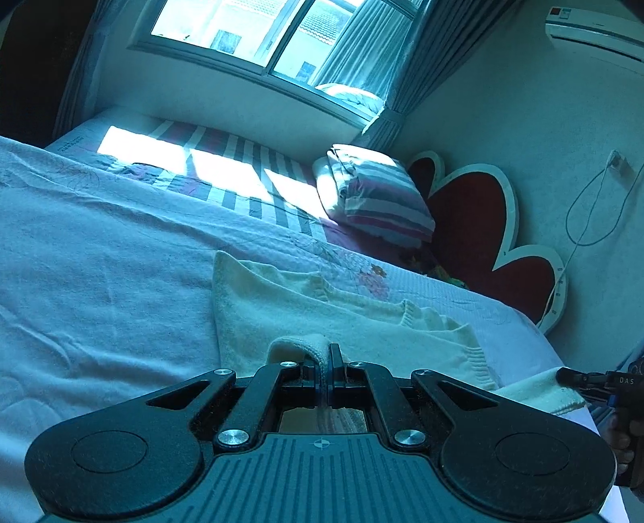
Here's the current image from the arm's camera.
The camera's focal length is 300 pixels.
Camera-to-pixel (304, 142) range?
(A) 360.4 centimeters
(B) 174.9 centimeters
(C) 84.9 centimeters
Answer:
B
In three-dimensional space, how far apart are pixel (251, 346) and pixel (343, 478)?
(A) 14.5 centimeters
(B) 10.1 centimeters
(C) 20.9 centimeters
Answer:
C
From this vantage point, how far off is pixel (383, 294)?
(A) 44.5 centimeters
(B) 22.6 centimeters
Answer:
A
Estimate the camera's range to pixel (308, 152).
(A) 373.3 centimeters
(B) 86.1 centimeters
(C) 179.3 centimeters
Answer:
C
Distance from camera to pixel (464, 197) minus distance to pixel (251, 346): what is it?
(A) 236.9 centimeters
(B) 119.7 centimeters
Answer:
B
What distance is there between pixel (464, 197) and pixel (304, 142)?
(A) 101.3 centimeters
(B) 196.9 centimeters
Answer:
A
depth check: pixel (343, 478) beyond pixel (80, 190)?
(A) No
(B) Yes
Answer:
A
